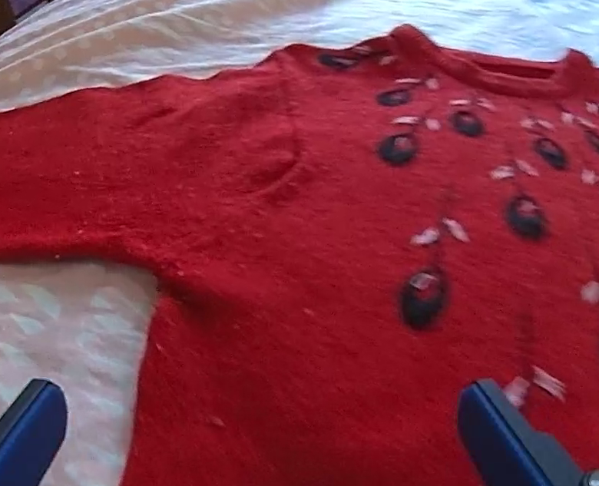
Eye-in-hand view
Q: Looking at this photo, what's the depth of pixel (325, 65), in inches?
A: 11.9 inches
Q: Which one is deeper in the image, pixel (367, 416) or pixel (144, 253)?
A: pixel (144, 253)
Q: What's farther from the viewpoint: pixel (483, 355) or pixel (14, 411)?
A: pixel (483, 355)
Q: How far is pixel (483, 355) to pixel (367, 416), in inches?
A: 1.9 inches
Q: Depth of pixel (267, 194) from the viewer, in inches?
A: 8.4 inches
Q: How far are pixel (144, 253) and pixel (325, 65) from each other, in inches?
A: 7.4 inches
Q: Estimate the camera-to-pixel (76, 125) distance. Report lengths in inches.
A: 9.7 inches
